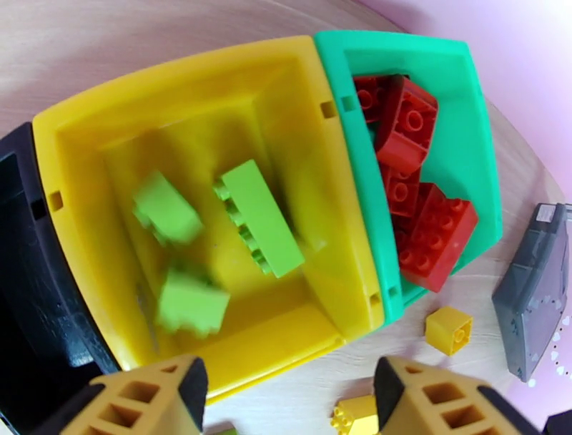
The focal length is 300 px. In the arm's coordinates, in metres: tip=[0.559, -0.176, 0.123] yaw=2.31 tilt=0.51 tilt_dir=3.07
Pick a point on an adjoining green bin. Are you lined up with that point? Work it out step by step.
Adjoining green bin: at (400, 43)
Going straight down, the gripper lands at: (227, 277)
Error right in the picture ≈ 0.070 m
Error up in the picture ≈ 0.135 m
Picture right, in the arm's axes = (cos(yaw), sin(yaw)) = (cos(2.31), sin(2.31)) = (-0.674, 0.739)
Picture up, in the arm's axes = (-sin(yaw), cos(yaw)) = (-0.739, -0.674)
Move = error right × picture right + error up × picture up = 0.070 × (-0.674, 0.739) + 0.135 × (-0.739, -0.674) = (-0.147, -0.039) m
New position = tip + move = (0.559, -0.176) + (-0.147, -0.039) = (0.412, -0.215) m
Length of the move = √((-0.147)² + (-0.039)²) = 0.152 m
Lined up (within 0.02 m)? 0.152 ≥ 0.02, so no
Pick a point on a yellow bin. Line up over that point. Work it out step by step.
Yellow bin: at (179, 71)
Going straight down, the gripper lands at: (227, 277)
Error right in the picture ≈ -0.034 m
Error up in the picture ≈ 0.101 m
Picture right, in the arm's axes = (cos(yaw), sin(yaw)) = (cos(2.31), sin(2.31)) = (-0.674, 0.739)
Picture up, in the arm's axes = (-sin(yaw), cos(yaw)) = (-0.739, -0.674)
Move = error right × picture right + error up × picture up = -0.034 × (-0.674, 0.739) + 0.101 × (-0.739, -0.674) = (-0.052, -0.093) m
New position = tip + move = (0.559, -0.176) + (-0.052, -0.093) = (0.507, -0.269) m
Length of the move = √((-0.052)² + (-0.093)²) = 0.107 m
Lined up to begin with (within 0.02 m)? 0.107 ≥ 0.02, so no
